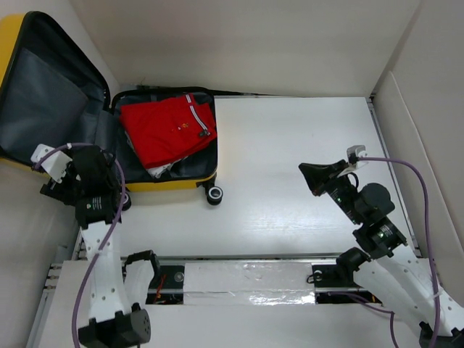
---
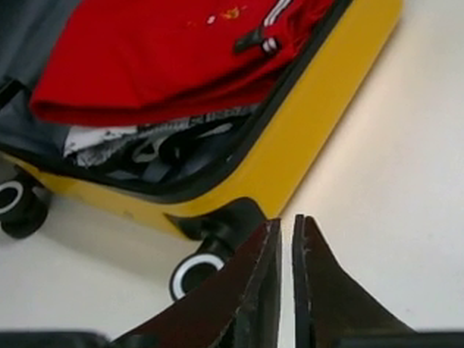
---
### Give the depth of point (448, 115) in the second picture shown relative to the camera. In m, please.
About 0.53 m.

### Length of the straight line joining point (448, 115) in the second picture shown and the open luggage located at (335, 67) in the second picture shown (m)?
About 0.12 m.

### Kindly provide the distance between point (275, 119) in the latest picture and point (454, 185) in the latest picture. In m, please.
About 0.16 m.

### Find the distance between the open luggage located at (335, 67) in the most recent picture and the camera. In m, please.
About 0.54 m.

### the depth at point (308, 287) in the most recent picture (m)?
About 0.10 m.

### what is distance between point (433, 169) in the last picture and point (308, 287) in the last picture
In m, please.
About 0.44 m.

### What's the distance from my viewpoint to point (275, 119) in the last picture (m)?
About 0.49 m.

